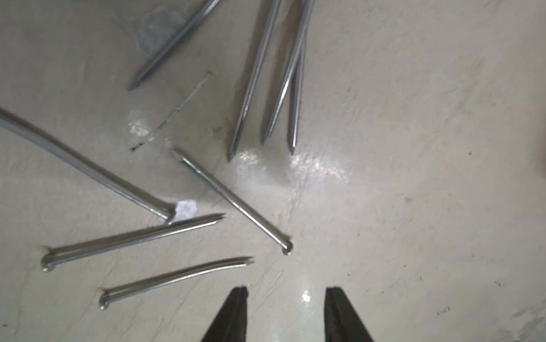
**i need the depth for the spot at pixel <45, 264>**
About 0.117 m.

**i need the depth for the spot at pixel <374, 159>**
About 0.117 m.

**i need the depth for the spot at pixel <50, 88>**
About 0.085 m.

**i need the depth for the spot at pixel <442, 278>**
About 0.181 m.

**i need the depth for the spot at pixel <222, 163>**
About 0.107 m.

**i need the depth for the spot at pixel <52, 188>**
About 0.102 m.

